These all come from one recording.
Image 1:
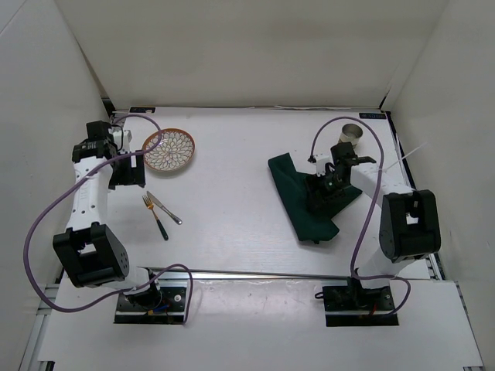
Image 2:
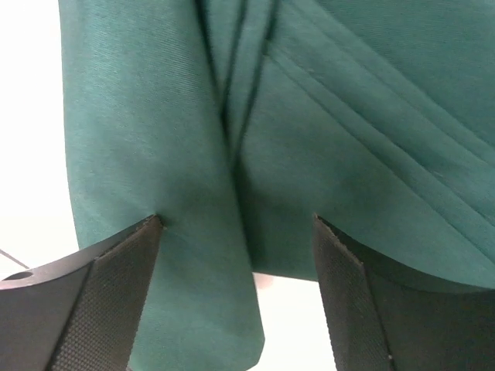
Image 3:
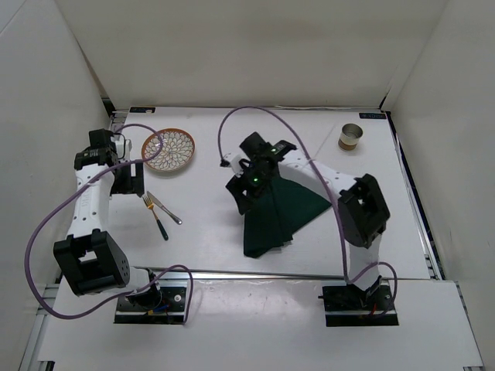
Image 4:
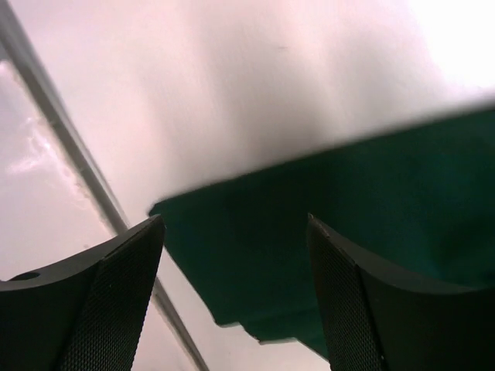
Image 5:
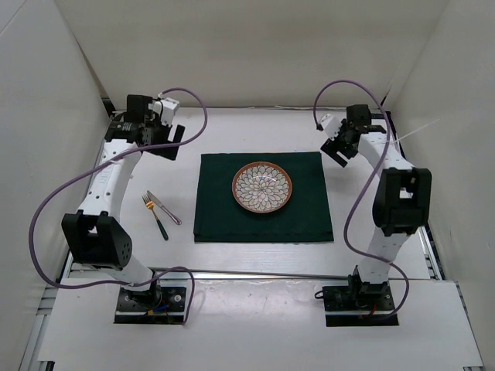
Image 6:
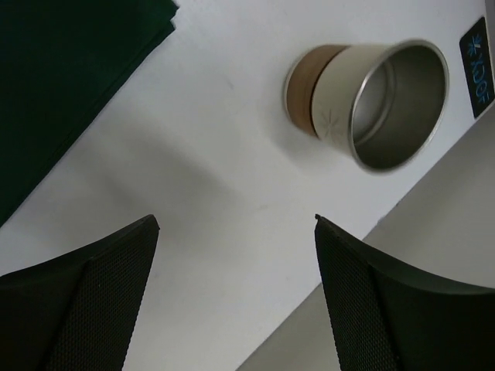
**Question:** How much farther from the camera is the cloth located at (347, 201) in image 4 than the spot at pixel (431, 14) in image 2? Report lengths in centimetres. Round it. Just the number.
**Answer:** 10

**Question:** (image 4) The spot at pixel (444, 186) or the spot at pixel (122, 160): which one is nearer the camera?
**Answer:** spot at pixel (444, 186)

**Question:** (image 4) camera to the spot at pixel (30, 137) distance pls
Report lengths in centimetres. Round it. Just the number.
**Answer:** 30

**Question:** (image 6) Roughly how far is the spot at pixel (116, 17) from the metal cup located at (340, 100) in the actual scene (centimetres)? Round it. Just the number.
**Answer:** 13

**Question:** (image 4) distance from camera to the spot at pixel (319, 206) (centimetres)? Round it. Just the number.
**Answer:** 22

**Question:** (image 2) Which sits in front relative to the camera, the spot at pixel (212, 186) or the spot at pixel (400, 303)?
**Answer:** spot at pixel (400, 303)

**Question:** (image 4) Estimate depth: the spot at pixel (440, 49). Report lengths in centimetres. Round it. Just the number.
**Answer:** 17

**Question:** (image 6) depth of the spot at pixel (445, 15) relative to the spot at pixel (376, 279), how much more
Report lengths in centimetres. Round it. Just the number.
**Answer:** 19

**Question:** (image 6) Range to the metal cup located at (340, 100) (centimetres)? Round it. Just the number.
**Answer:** 17

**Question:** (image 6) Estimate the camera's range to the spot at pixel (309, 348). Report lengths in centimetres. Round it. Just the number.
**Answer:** 38

